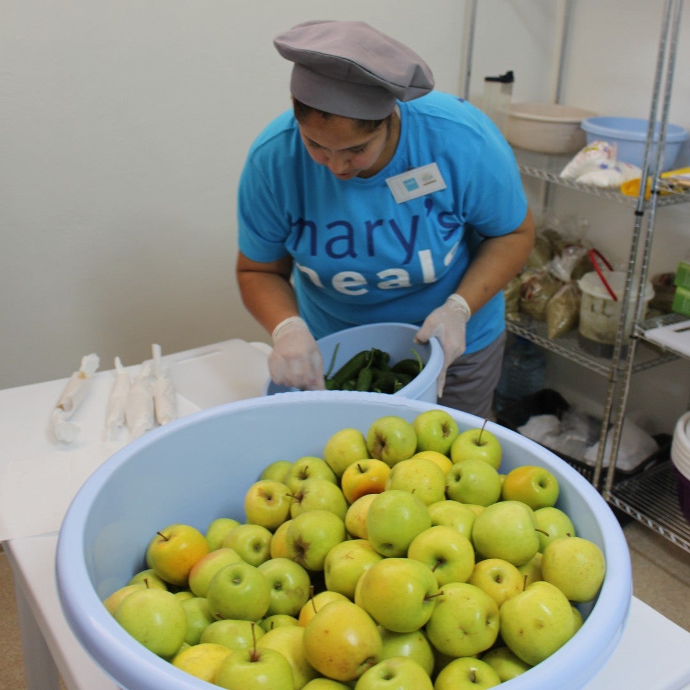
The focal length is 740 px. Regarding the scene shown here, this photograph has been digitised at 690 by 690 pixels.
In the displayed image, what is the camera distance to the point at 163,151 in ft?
6.95

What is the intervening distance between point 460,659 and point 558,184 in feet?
7.58

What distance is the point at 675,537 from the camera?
6.61 ft

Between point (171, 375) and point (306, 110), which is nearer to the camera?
point (306, 110)

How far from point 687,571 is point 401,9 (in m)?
1.90

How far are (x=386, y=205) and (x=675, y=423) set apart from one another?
163 cm

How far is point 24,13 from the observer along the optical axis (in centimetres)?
181

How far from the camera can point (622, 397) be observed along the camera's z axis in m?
2.15

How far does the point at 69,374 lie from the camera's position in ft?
7.16

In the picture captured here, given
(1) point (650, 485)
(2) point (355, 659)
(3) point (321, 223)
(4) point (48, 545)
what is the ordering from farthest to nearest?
1. (1) point (650, 485)
2. (3) point (321, 223)
3. (4) point (48, 545)
4. (2) point (355, 659)

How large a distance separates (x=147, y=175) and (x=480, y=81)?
4.07ft

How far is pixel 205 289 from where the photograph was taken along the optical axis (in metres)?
2.34

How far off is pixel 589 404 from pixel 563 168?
2.85 feet

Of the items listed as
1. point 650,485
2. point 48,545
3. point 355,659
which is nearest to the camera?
point 355,659

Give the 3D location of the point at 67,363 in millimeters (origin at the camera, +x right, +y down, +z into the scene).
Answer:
(-823, 56, 2189)

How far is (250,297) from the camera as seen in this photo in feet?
4.73

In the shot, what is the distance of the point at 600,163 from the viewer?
2.11m

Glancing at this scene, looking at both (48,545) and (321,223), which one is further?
(321,223)

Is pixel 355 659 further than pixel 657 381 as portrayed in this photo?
No

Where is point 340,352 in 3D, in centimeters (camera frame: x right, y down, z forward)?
(-1, 1, 136)

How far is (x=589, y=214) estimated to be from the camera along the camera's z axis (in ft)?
8.54

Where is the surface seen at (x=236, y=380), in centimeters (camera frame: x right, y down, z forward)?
(-21, 7, 142)

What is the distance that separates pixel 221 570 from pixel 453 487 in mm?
269
